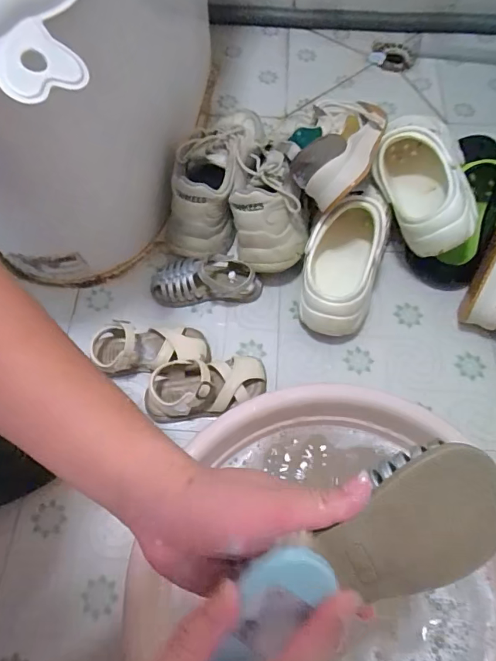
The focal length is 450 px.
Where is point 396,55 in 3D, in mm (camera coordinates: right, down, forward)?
(307, -568, 927)

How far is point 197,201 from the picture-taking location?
2.033ft

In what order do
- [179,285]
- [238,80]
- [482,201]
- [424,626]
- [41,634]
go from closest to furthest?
[424,626]
[41,634]
[179,285]
[482,201]
[238,80]

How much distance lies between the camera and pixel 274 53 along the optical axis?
904 millimetres

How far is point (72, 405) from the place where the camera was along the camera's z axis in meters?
0.270

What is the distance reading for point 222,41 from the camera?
0.975 m

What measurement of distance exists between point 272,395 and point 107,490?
0.213 metres

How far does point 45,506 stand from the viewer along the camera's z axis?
53.5 centimetres

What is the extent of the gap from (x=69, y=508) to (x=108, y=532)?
0.056 meters

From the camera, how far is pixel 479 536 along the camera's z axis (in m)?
0.250

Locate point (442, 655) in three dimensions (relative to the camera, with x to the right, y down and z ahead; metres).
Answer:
(0.173, 0.289, 0.398)

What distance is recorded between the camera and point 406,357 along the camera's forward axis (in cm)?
62.1

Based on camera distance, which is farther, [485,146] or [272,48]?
[272,48]

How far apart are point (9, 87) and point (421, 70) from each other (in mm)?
861

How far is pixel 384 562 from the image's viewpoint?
0.848 feet

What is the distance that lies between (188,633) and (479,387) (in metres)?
0.512

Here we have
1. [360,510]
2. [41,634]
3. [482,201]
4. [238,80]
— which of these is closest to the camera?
[360,510]

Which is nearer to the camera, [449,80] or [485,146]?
[485,146]

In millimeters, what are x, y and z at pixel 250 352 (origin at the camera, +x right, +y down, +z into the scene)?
(4, 31, 634)

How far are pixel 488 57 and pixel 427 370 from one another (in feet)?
2.341

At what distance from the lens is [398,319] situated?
65.1cm

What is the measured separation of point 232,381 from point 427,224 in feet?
1.055

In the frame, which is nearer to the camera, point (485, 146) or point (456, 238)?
point (456, 238)
